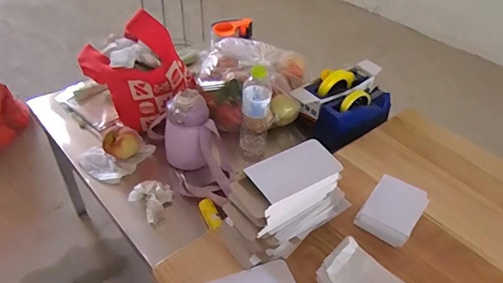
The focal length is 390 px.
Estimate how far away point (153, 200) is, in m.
0.813
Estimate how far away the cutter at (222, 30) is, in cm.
139.8
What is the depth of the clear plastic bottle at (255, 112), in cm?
91.6
